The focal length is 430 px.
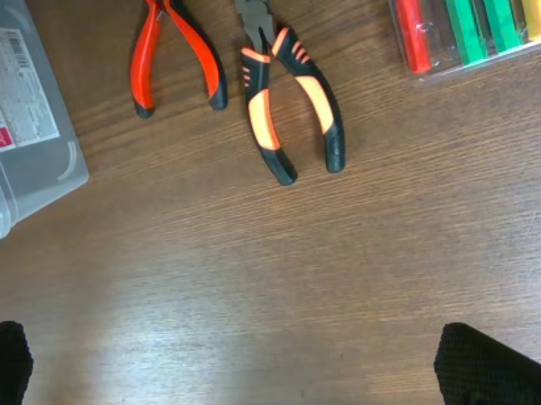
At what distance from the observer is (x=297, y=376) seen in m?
0.346

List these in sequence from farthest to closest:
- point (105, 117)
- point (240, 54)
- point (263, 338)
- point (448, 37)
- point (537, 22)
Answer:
point (263, 338), point (105, 117), point (240, 54), point (448, 37), point (537, 22)

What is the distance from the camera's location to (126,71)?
0.300m

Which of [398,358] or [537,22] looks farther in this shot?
[398,358]

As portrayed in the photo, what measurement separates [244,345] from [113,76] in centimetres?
23.6

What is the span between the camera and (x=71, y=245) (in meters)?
0.372

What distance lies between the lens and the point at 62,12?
11.77 inches

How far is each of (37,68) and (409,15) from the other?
10.05 inches

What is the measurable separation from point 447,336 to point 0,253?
0.437 metres

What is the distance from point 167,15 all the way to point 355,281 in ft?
0.733

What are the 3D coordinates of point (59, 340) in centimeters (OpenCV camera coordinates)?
(-21.5, 14.1, 42.0)

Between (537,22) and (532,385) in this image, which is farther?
(537,22)

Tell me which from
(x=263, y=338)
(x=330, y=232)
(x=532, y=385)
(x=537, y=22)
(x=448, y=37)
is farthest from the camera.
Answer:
(x=263, y=338)

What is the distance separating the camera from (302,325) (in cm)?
32.9

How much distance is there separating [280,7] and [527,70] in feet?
0.460

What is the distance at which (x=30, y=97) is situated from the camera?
283 millimetres

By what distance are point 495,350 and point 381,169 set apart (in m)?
0.199

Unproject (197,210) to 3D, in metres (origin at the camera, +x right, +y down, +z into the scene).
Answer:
(-0.056, 0.006, 0.322)

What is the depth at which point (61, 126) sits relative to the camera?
310 millimetres

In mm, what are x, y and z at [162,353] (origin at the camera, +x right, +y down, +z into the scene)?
(-98, 137, 382)

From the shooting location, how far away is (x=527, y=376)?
7.3 cm

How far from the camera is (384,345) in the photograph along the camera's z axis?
12.36 inches

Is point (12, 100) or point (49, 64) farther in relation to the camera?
point (49, 64)
